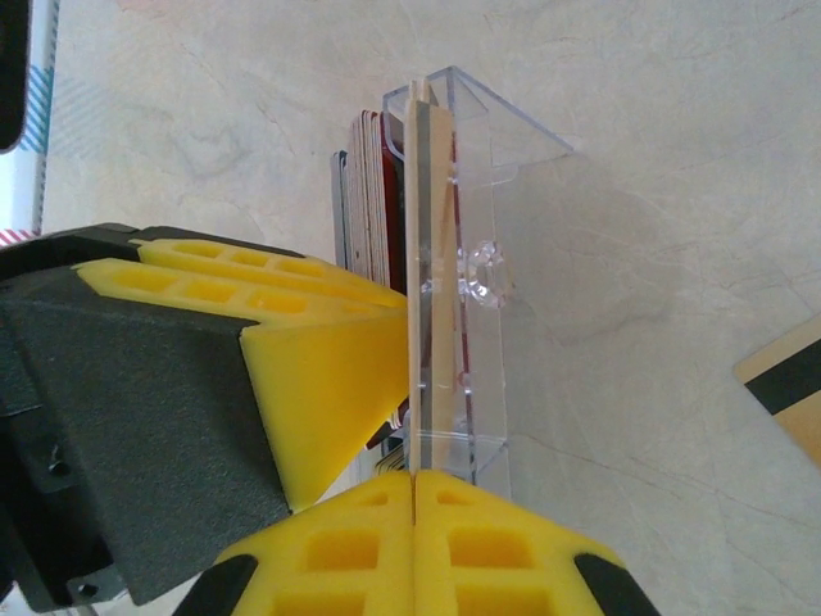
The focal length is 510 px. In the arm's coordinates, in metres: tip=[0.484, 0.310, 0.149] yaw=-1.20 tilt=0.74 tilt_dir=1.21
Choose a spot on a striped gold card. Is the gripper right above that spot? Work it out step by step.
Striped gold card: pixel (785, 385)
Where the gripper would land: (594, 396)
Gap right in the image: about 0.062 m
Gap up in the image: about 0.009 m
Image right, in the arm's axes = (cos(yaw), sin(yaw)) = (cos(-1.20), sin(-1.20)) = (0.362, -0.932)
Image up, in the arm's axes = (-sin(yaw), cos(yaw)) = (0.932, 0.362)
Move = gap right * image right + gap up * image up = 0.062 * (0.362, -0.932) + 0.009 * (0.932, 0.362) = (0.031, -0.055) m
New position = tip + move = (0.484, 0.310) + (0.031, -0.055) = (0.515, 0.255) m
Distance to move = sqrt(0.031^2 + (-0.055)^2) = 0.063 m
Lined up (within 0.02 m)? 0.063 >= 0.02, so no
